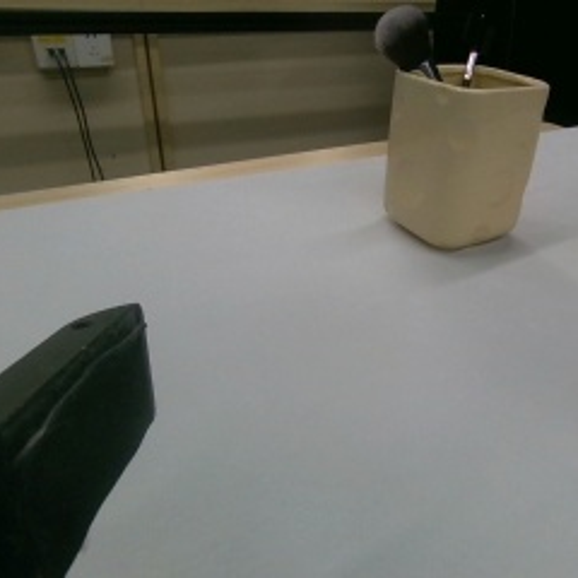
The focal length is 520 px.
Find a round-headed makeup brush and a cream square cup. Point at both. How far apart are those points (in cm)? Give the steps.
Round-headed makeup brush: pixel (403, 37), depth: about 32.8 cm
Cream square cup: pixel (461, 155), depth: about 32.1 cm
Gap across the image: about 8.4 cm
Depth gap = 32.8 - 32.1 = 0.7 cm
Straight-line distance = sqrt(gap across the image^2 + depth gap^2) = sqrt(8.4^2 + 0.7^2) = 8.4 cm
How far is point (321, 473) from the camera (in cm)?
20.4
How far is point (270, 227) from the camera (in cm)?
38.1
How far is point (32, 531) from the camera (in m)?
0.061
